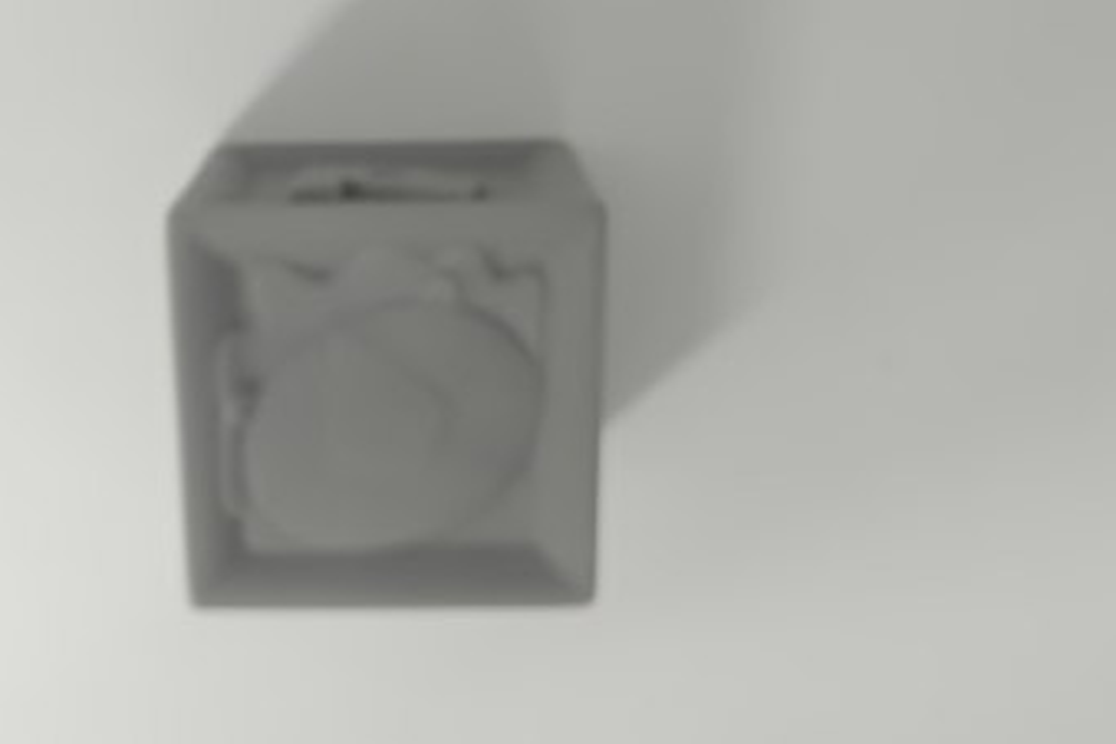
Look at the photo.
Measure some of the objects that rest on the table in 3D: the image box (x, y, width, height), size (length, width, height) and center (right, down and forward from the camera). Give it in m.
1. gray toy block: [168, 142, 438, 464], [0.055, 0.053, 0.052], [-0.023, -0.003, 0.235] m

